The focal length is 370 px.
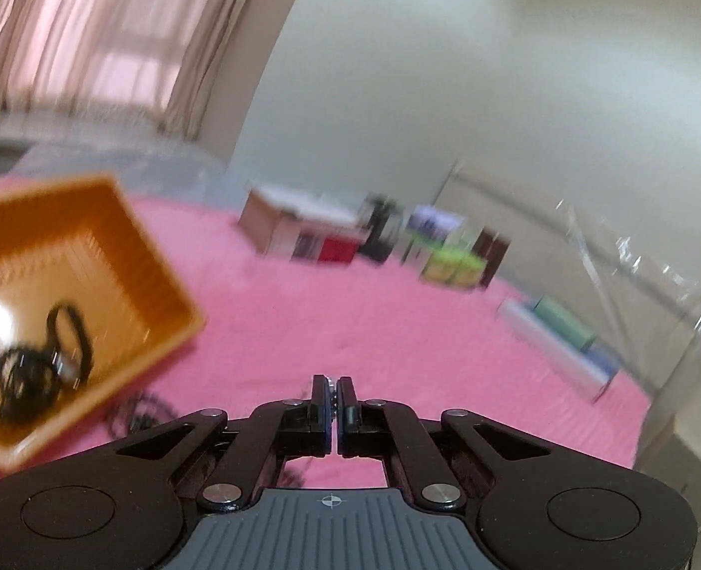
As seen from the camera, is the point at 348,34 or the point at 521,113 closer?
the point at 348,34

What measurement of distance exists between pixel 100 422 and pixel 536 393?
2.219 ft

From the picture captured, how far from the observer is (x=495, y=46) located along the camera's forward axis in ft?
5.726

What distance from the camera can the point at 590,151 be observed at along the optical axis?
1.497 m

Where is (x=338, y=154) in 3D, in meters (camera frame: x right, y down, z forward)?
(-0.052, -0.591, 1.617)

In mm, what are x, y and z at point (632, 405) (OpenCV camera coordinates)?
(813, 333, 798)

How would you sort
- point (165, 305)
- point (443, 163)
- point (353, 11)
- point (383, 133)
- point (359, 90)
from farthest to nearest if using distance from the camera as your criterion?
point (443, 163) > point (383, 133) > point (359, 90) > point (353, 11) > point (165, 305)

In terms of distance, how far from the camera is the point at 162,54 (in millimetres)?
1539

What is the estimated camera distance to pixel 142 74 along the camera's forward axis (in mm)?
1537

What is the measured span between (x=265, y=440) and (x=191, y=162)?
1351 millimetres

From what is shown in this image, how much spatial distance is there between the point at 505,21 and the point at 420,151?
1.061 metres

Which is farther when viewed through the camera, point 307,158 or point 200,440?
point 307,158

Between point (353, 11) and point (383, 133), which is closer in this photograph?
point (353, 11)

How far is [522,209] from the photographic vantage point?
1.771 m

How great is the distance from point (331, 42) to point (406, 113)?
54.8 cm

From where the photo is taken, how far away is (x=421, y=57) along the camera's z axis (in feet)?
5.158

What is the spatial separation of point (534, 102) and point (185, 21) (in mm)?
1963

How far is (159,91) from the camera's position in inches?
64.67

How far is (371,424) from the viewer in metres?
0.094

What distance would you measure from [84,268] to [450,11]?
198.5 centimetres

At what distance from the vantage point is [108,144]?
1040mm

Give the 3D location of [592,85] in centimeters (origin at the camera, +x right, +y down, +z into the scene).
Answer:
(128.9, -105.4, 145.3)

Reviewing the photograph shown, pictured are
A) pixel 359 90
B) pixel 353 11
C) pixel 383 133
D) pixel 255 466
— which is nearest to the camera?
pixel 255 466
